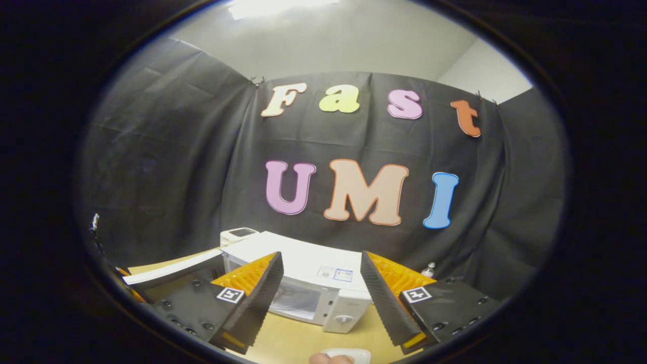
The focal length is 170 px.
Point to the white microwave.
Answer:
[308,263]

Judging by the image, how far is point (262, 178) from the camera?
2.820 feet

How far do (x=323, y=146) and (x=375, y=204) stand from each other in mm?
410

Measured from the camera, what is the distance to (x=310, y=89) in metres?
0.84

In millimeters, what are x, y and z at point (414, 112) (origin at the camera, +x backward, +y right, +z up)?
(-678, 476, 439)

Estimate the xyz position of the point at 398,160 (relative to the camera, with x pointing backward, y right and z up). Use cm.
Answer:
(-69.3, 34.5, 13.6)

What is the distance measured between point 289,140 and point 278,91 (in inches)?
18.01

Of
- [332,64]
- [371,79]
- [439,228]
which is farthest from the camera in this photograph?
[332,64]

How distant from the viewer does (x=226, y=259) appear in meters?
0.34

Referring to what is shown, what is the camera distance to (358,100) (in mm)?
767

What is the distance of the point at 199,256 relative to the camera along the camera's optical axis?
0.965ft

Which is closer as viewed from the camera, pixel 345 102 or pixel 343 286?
pixel 343 286

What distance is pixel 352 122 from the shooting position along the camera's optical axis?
76.8 cm

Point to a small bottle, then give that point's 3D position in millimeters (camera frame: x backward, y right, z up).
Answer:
(430,269), at (-502, 462, -412)

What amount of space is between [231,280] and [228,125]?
1111mm

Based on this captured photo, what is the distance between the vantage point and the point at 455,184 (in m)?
0.60

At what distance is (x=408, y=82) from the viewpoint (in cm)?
69.4

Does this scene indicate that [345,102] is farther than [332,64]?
No

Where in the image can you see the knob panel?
(343,317)

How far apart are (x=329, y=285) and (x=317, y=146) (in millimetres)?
694
